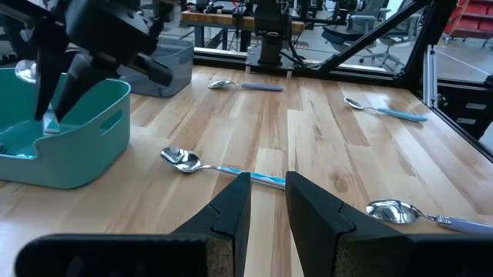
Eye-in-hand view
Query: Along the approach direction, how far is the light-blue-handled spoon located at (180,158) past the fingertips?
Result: Approx. 0.19 m.
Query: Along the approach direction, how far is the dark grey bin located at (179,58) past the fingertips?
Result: Approx. 0.40 m.
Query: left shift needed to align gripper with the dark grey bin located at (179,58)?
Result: yes
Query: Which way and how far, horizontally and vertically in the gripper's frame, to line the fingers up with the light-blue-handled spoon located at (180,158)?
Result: 0.09 m to the left, 0.07 m down.
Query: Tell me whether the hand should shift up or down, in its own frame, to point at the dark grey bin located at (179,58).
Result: Up.
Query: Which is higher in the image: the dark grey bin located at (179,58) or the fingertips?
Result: The dark grey bin located at (179,58).
